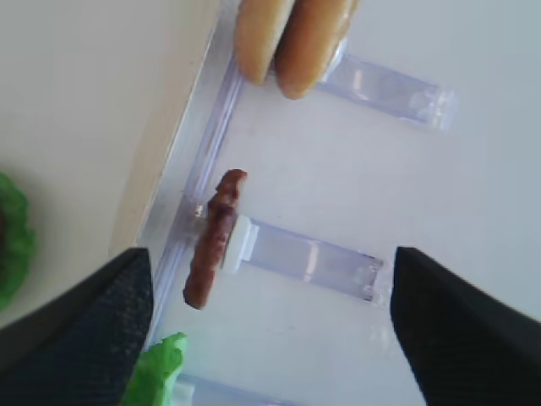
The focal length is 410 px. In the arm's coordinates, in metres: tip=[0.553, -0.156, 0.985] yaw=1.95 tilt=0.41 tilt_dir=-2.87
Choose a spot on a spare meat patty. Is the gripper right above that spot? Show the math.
Spare meat patty: pixel (212, 241)
Spot straight below the gripper: (258, 228)
Gap right in the image ≈ -0.026 m
Gap up in the image ≈ -0.001 m
Image right, in the arm's axes = (cos(yaw), sin(yaw)) = (cos(1.95), sin(1.95)) = (-0.370, 0.929)
Image up, in the arm's axes = (-sin(yaw), cos(yaw)) = (-0.929, -0.370)
Move = gap right · image right + gap up · image up = -0.026 · (-0.370, 0.929) + (-0.001) · (-0.929, -0.370) = (0.011, -0.024) m
New position = tip + move = (0.553, -0.156) + (0.011, -0.024) = (0.564, -0.180) m
Length of the move = √(0.011² + (-0.024)²) = 0.026 m
Lined up (within 0.02 m)? 0.026 ≥ 0.02, so no
